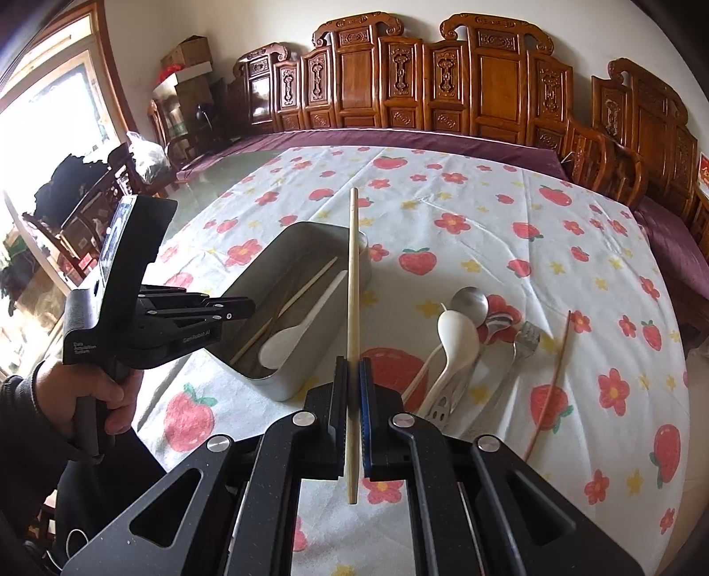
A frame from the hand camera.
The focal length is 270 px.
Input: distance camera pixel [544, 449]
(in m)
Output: About 0.173 m
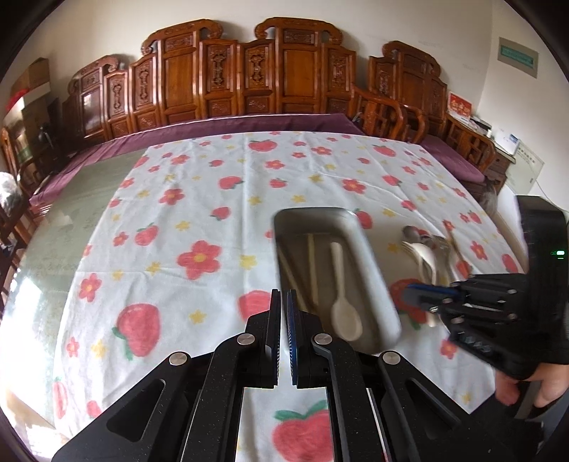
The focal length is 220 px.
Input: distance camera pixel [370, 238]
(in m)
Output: About 0.346 m
